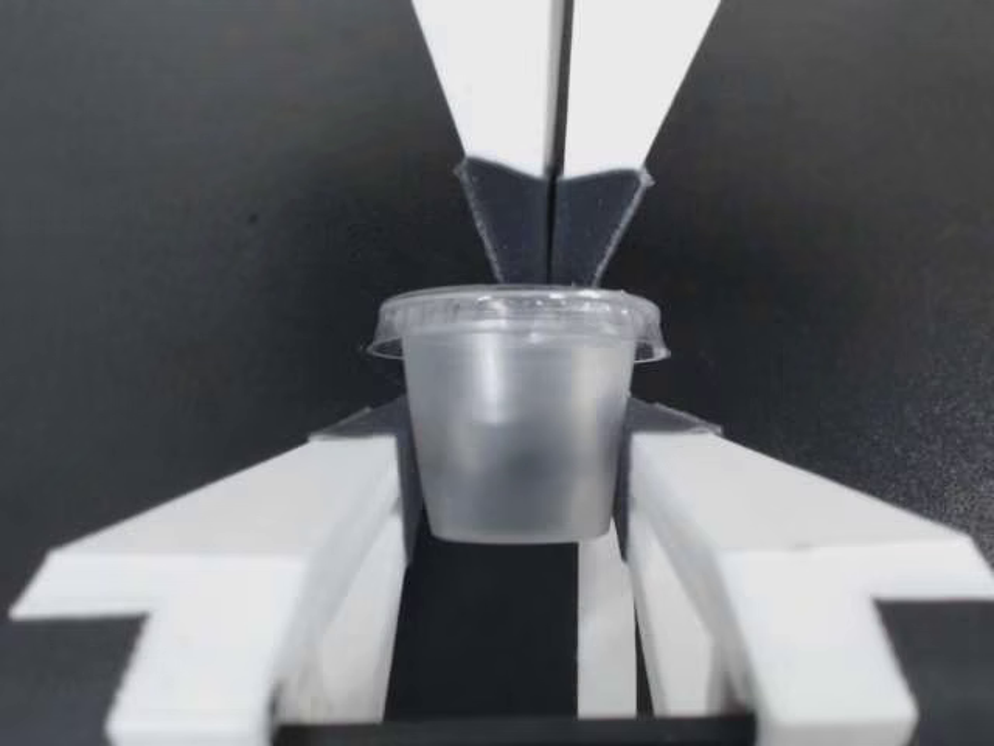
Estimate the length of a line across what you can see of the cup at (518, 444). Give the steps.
True size ≈ 2.8 cm
Opposite edges: (518, 286), (518, 543)
Size in the image = 543 - 286 = 257 px
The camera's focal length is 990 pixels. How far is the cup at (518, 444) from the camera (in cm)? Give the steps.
Depth = focal length * true size / size in the image = 990 * 2.8 / 257 = 10.8 cm
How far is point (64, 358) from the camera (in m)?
0.17
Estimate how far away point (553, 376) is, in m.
0.11
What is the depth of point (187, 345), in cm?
17.5
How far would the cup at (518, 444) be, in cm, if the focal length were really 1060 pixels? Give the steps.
Depth = focal length * true size / size in the image = 1060 * 2.8 / 257 = 11.5 cm
